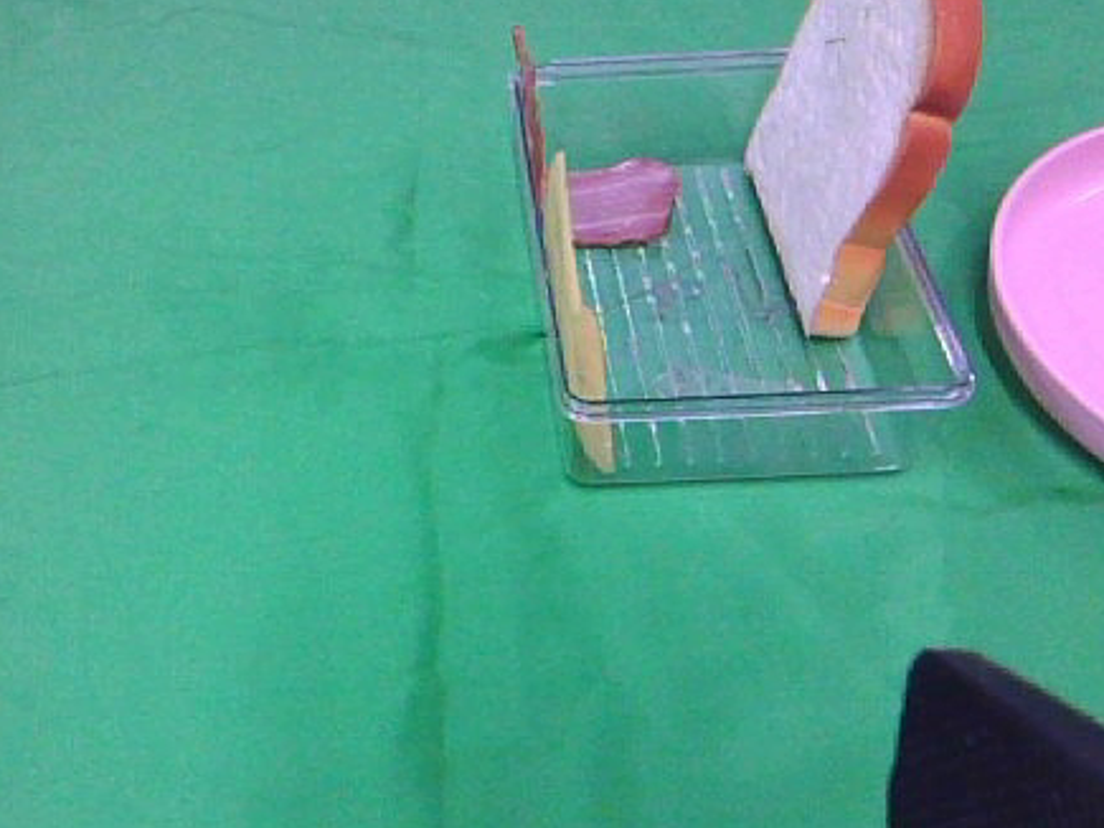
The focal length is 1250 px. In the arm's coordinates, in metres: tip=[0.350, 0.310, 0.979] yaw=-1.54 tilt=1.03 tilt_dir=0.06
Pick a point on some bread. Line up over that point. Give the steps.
Bread: at (851, 130)
Where the gripper would land: below the picture
Offset right in the picture ≈ 0.157 m
Offset up in the picture ≈ 0.305 m
Picture right, in the arm's axes = (cos(yaw), sin(yaw)) = (cos(-1.54), sin(-1.54)) = (0.031, -1.000)
Picture up, in the arm's axes = (-sin(yaw), cos(yaw)) = (1.000, 0.031)
Move = offset right * picture right + offset up * picture up = 0.157 * (0.031, -1.000) + 0.305 * (1.000, 0.031) = (0.310, -0.148) m
Target = tip + move = (0.350, 0.310) + (0.310, -0.148) = (0.660, 0.162) m
Distance to move = sqrt(0.310^2 + (-0.148)^2) = 0.344 m
Already lined up (within 0.02 m)? 0.344 >= 0.02, so no
